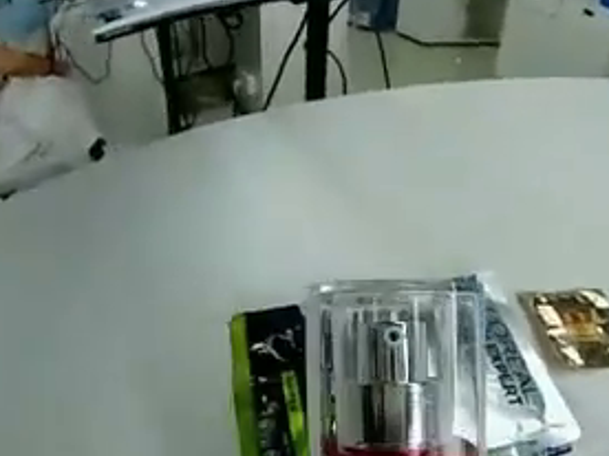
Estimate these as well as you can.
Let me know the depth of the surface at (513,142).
17.4 in
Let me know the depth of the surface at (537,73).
95.5 in
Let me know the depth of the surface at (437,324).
3.5 in
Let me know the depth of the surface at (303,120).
18.9 in
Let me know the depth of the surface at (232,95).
86.6 in
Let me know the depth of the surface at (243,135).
17.9 in
